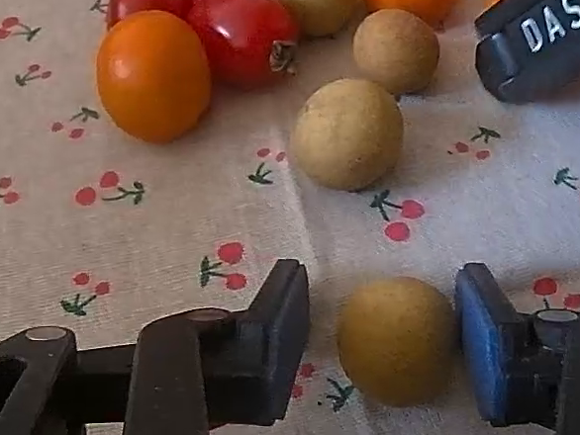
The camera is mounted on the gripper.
Query: How should the orange fruit @ <154, 78> be displaced, using the camera's left/right, up/down and forward/back directions, so that it sits where the small tan fruit @ <397, 323> is? In centimeters, please. Count right and up and forward as positive.
Result: [6.4, -5.2, -4.6]
Query: Looking at the picture, would you say the tomato @ <248, 34> is left or right of the orange fruit @ <154, 78>?
Result: right
Query: in the photo, does the small tan fruit @ <397, 323> have to go down or up to get to the tomato @ <248, 34>?
Result: up
Query: Is the gripper opening of 6 cm wide enough to fit around the orange fruit @ <154, 78>? Reply YES or NO.
Result: YES
